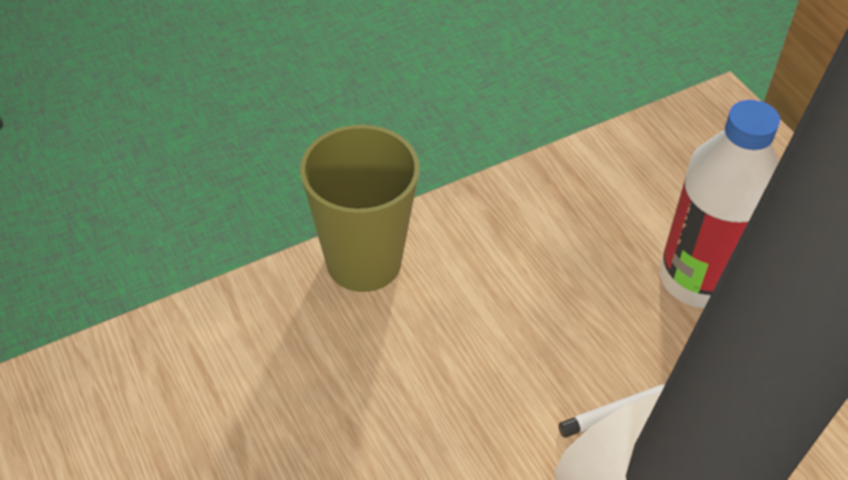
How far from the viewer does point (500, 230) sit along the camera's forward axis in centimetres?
81.2

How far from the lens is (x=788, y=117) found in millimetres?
986

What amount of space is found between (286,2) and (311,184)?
1.609m

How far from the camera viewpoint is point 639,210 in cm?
82.6

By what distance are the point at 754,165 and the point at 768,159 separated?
11 millimetres

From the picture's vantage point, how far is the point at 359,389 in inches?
28.57

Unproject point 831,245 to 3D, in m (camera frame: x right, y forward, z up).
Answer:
(0.138, 0.379, -0.002)

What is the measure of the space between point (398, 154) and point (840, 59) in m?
0.410

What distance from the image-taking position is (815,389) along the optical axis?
0.429 meters

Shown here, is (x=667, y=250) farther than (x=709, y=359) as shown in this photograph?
Yes

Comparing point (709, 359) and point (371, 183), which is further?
point (371, 183)

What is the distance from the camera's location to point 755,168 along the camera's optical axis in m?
0.677

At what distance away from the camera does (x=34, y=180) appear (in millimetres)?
1952

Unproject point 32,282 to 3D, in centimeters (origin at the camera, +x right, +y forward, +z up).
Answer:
(-63.4, 181.3, -6.9)

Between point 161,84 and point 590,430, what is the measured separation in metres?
1.694

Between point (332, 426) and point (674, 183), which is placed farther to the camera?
point (674, 183)

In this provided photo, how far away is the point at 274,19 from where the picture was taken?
7.322 feet

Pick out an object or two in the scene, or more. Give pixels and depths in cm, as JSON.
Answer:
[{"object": "cup", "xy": [361, 183], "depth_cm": 77.1}]
